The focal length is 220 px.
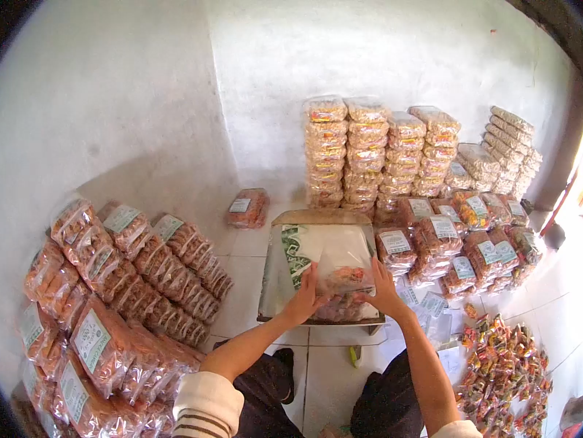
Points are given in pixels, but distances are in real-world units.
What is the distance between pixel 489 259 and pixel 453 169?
0.477m

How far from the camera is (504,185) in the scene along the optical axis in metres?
0.745

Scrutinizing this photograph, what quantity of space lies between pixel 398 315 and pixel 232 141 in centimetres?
105.2

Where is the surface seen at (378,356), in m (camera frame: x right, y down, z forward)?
(0.305, 0.482, 0.636)

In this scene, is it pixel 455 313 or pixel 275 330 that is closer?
pixel 275 330

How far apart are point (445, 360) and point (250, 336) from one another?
744mm

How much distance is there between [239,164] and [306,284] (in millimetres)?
873

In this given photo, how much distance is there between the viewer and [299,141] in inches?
42.05

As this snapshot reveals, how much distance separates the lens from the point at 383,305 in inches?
15.49

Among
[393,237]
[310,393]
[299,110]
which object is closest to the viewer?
[310,393]

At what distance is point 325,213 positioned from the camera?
83.7 cm

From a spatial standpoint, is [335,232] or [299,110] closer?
[335,232]

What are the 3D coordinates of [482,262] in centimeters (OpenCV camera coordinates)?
(73.3, 16.0, 61.5)

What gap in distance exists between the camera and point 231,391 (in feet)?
0.707

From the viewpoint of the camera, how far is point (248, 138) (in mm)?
1090

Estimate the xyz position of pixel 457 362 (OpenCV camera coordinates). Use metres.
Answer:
(0.619, 0.534, 0.527)

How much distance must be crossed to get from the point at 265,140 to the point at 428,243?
0.875 meters

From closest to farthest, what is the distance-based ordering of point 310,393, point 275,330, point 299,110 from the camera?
point 275,330 < point 310,393 < point 299,110

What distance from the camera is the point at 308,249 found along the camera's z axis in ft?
2.625

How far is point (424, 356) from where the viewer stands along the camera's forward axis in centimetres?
28.2

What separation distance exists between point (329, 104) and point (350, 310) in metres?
0.715

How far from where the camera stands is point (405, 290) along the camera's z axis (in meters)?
0.807

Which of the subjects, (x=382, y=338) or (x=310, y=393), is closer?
(x=310, y=393)
